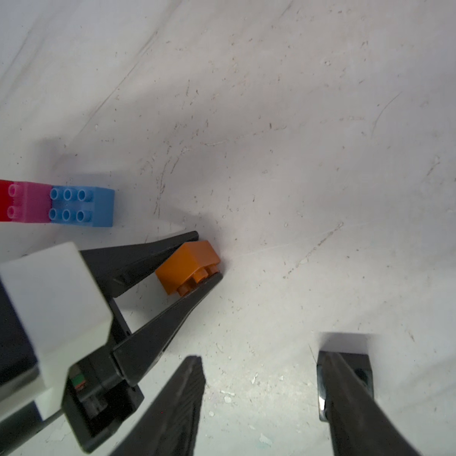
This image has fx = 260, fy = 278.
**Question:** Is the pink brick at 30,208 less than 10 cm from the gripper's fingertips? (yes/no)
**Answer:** No.

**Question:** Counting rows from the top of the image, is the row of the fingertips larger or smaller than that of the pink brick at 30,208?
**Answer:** Larger.

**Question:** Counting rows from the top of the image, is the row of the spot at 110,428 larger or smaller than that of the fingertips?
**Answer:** Larger.

